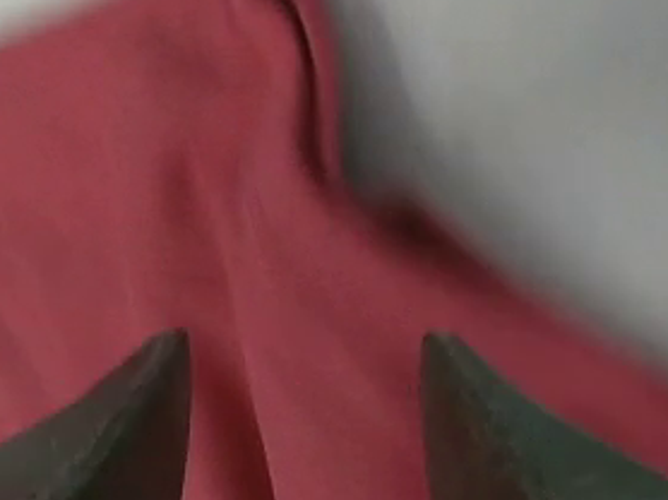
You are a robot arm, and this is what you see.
Q1. Report the depth value at the spot at pixel (277,383). In centimetres, please. No need to be exact.
A1. 24 cm

Q2. How far is the spot at pixel (474,275) away from the spot at pixel (532,453)? In centimetres, please. No need to be exact.
A2. 13 cm

Q3. The spot at pixel (472,133) is how far from the camera? In centimetres, please. No need to be exact.
A3. 23 cm

Q4. From the viewpoint of this shot, is the spot at pixel (474,275) under 10 cm away?
A4. nope

Q5. Find the distance between the spot at pixel (486,171) and the spot at pixel (277,383). In centimetres, please. No need to be exact.
A5. 8 cm

Q6. Please tell me the depth of the spot at pixel (486,171) as seen from the camera. In centimetres, please. No need to be exact.
A6. 23 cm

